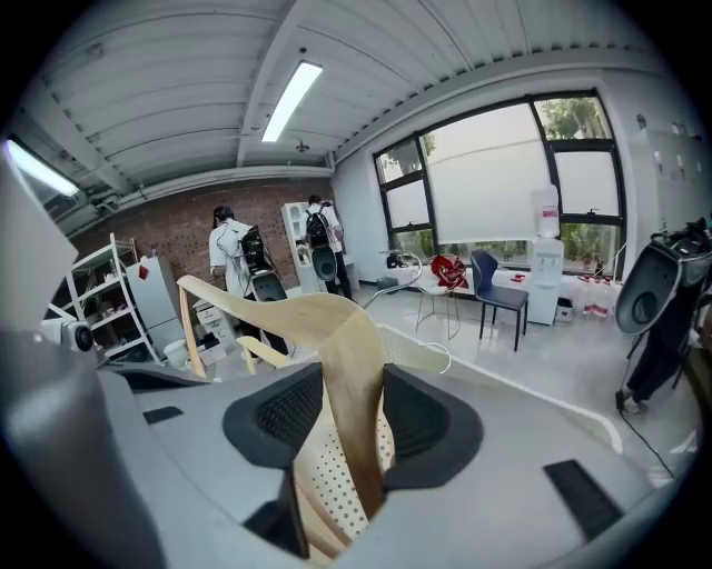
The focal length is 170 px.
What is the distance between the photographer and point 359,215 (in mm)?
3301

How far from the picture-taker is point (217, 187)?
2.222 metres

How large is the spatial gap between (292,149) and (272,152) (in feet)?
1.225

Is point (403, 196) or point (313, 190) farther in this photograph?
point (313, 190)

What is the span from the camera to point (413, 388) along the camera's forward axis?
2.56 inches

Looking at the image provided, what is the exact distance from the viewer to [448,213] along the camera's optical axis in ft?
7.339

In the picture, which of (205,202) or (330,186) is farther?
(330,186)

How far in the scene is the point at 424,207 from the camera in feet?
8.213

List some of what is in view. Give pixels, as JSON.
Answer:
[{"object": "pale wooden hanger", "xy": [334, 332]}]

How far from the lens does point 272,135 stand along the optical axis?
5.027 ft

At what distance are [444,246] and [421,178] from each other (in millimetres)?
1156

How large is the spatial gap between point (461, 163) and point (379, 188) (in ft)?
4.975

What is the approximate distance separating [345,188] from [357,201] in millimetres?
469

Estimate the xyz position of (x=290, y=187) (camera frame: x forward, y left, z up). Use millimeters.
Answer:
(3031, 1271, 1921)

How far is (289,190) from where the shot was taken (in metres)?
3.029

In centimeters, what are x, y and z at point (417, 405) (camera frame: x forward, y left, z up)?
(6.2, -2.8, -5.4)

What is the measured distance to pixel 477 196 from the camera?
1835mm
